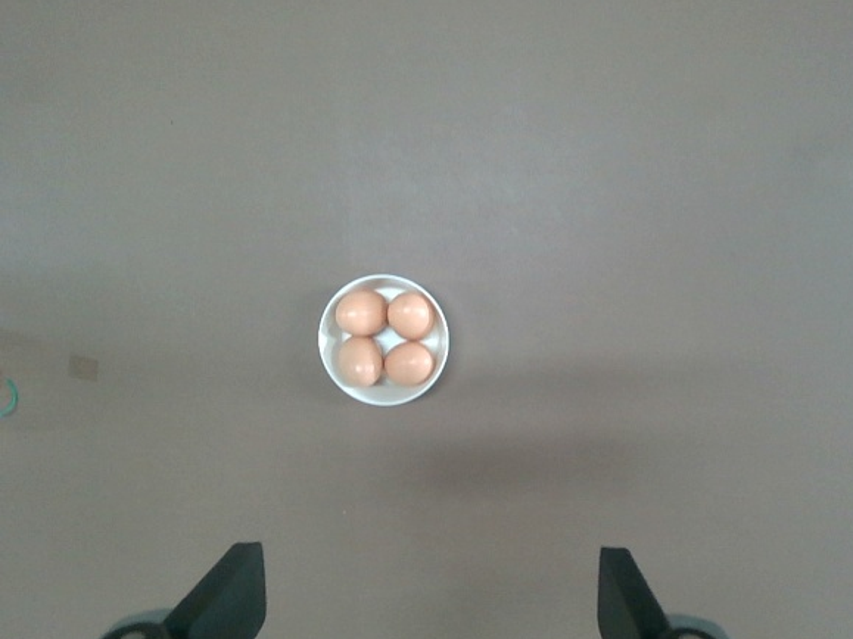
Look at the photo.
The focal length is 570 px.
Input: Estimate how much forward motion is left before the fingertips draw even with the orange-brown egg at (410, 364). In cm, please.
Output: 36.3 cm.
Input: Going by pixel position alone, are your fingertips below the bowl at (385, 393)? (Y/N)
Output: Y.
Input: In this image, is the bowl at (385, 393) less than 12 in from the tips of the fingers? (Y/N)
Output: N.
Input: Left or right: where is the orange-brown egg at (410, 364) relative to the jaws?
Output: Left.
